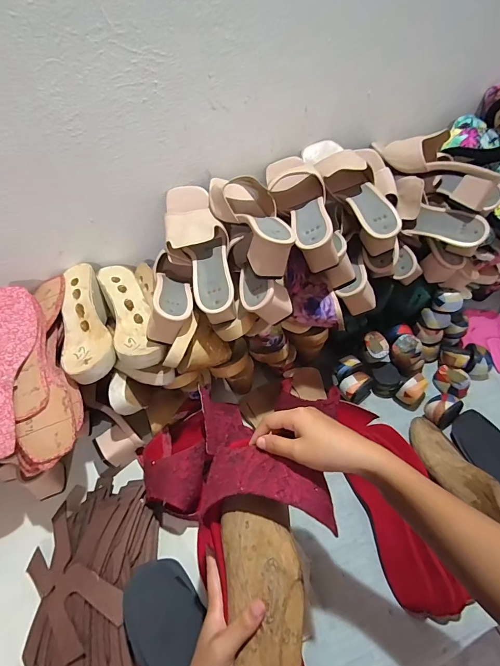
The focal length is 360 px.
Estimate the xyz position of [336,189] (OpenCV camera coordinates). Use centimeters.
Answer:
(15.4, -25.7, 64.2)

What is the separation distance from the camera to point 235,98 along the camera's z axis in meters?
0.552

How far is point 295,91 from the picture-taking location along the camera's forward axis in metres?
0.591

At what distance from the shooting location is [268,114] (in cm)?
59.0

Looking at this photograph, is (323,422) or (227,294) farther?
(227,294)

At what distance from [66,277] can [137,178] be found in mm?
206

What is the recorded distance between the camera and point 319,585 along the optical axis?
0.501 meters

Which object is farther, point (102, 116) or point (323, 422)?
point (102, 116)

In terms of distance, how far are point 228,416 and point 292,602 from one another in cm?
32.4

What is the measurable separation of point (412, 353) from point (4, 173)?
73.0 centimetres

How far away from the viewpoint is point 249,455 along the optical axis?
0.394 m

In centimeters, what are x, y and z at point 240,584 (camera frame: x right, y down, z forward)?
(-0.9, 24.2, 34.6)

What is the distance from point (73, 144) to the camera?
513 millimetres

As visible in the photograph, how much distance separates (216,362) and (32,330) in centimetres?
28.6

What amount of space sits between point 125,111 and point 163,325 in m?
0.308

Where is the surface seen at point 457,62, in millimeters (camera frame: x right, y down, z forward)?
(510, -665, 881)

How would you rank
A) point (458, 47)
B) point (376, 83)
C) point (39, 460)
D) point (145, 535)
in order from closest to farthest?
point (39, 460) < point (145, 535) < point (376, 83) < point (458, 47)

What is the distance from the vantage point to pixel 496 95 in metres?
0.700

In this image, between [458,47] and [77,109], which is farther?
[458,47]

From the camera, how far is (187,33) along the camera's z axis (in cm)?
47.9

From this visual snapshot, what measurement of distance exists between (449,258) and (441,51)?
62.7cm

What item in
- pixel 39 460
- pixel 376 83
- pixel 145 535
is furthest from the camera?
pixel 376 83

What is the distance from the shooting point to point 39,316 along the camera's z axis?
573mm
